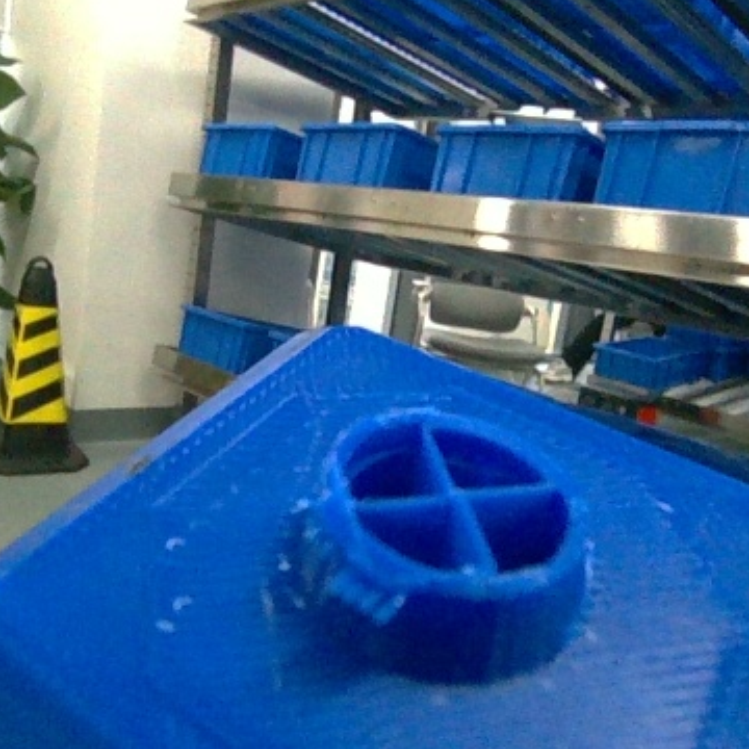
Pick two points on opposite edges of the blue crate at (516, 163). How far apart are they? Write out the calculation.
True size ≈ 14.5 cm
Edges: (515, 196), (518, 125)
Size in the image = sqrt((518 - 515)^2 + (196 - 125)^2) = 71 px
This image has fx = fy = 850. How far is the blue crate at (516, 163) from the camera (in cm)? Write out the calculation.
Depth = focal length * true size / size in the image = 850 * 14.5 / 71 = 173.6 cm
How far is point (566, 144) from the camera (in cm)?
159.2
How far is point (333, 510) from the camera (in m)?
0.077
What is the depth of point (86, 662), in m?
0.069
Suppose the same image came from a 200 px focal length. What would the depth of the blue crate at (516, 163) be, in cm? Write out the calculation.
Depth = focal length * true size / size in the image = 200 * 14.5 / 71 = 40.8 cm
